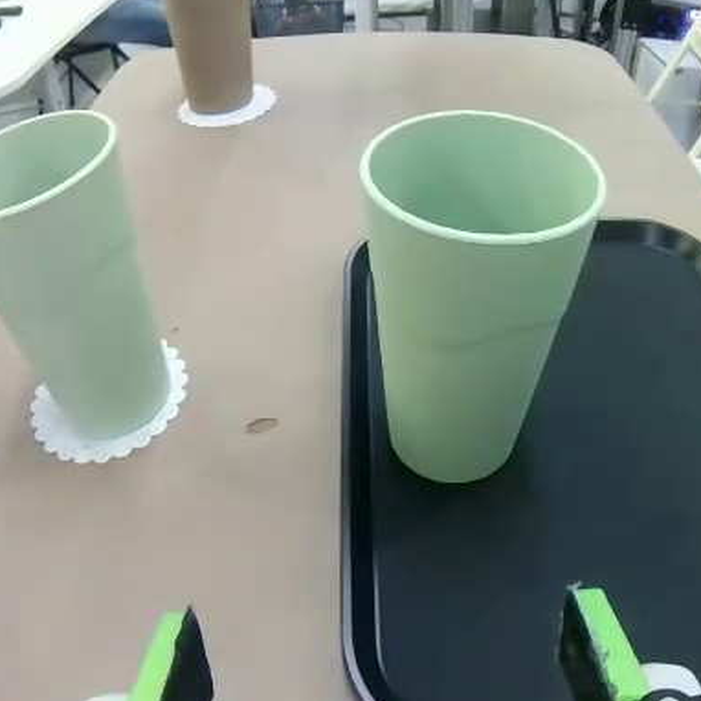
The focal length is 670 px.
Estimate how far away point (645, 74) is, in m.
1.830
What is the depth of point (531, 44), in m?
0.703
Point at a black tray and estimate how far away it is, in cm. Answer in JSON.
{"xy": [661, 481], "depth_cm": 32.8}
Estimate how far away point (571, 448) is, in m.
0.341
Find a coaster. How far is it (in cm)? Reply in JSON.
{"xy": [57, 435], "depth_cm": 34.2}
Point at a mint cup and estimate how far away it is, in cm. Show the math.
Position in the image: (481, 200)
Endpoints: (376, 305), (575, 284)
Apparent size = √((575 - 376)² + (305 - 284)²) = 200 px
Real size ≈ 7.4 cm
Depth = focal length · real size / apparent size = 670 · 7.4 / 200 = 24.8 cm
